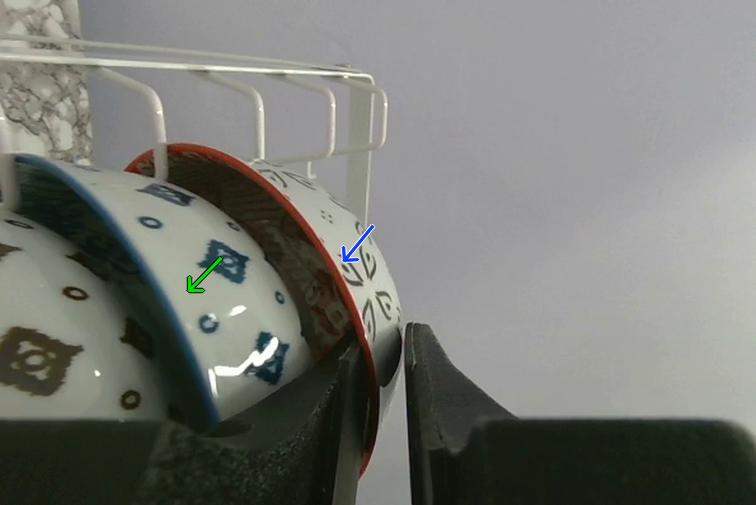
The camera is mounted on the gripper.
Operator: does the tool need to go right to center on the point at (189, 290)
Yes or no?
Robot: no
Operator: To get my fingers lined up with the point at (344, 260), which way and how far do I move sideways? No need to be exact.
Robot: left by 1 cm
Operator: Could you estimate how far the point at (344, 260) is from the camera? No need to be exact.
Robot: 13 cm
